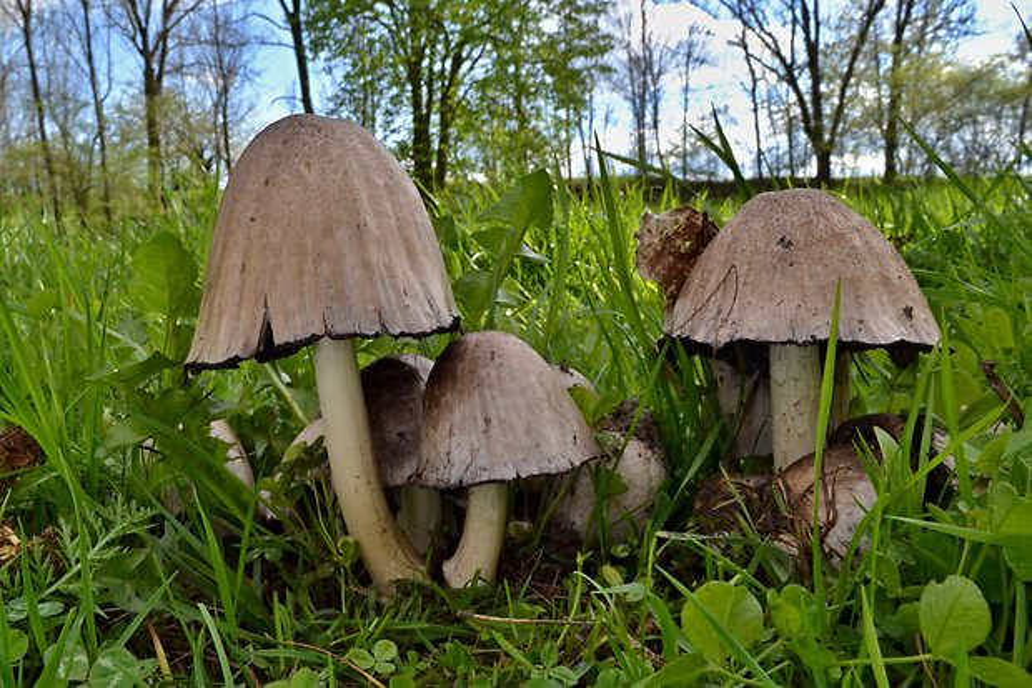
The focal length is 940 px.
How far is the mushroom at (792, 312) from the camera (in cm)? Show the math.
Endpoints: (697, 349), (858, 212)
True size ≈ 4.6 cm
Apparent size = √((858 - 697)² + (349 - 212)²) = 211 px
Depth = focal length · true size / apparent size = 940 · 4.6 / 211 = 20.5 cm
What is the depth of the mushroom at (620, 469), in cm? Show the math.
Endpoints: (647, 410), (558, 529)
True size ≈ 3.9 cm
Apparent size = √((647 - 558)² + (529 - 410)²) = 149 px
Depth = focal length · true size / apparent size = 940 · 3.9 / 149 = 24.6 cm
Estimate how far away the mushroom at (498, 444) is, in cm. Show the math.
Endpoints: (488, 331), (488, 584)
True size ≈ 5.8 cm
Apparent size = 584 - 331 = 253 px
Depth = focal length · true size / apparent size = 940 · 5.8 / 253 = 21.5 cm
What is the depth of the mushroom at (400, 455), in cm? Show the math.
Endpoints: (409, 354), (420, 557)
True size ≈ 5.3 cm
Apparent size = √((420 - 409)² + (557 - 354)²) = 203 px
Depth = focal length · true size / apparent size = 940 · 5.3 / 203 = 24.5 cm
